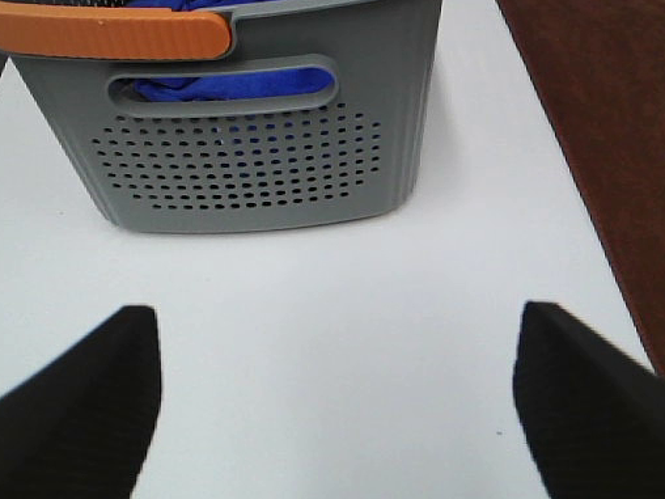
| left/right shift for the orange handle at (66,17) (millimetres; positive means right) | -121 |
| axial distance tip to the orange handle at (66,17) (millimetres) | 205 |
